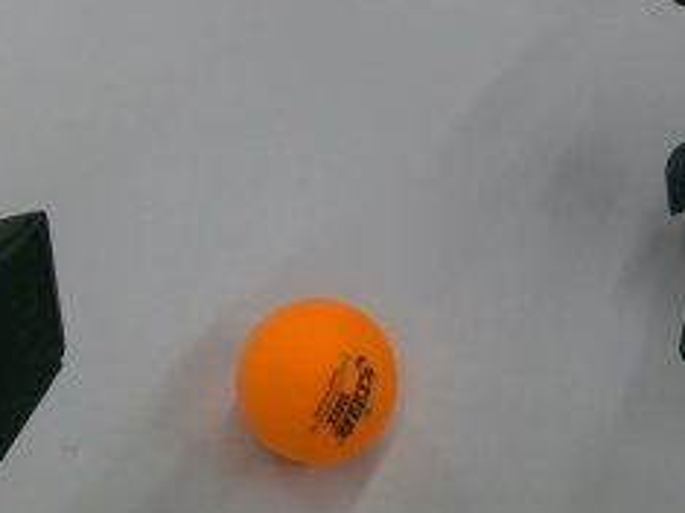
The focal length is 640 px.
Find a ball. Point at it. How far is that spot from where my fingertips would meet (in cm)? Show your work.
Where the fingertips would meet: at (359, 236), depth ≈ 11.2 cm
Ball: at (319, 380), depth ≈ 14.2 cm
Forward = object depth − fingertip depth = 14.2 − 11.2 = 3.0 cm
Right of the fingertips ≈ -0.6 cm
Down from the fingertips ≈ 3.3 cm
Distance = √(forward² + right² + down²) = √(3.0² + (-0.6)² + 3.3²) = 4.5 cm
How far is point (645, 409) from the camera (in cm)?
19.8
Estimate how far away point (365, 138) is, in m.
0.25
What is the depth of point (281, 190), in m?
0.23
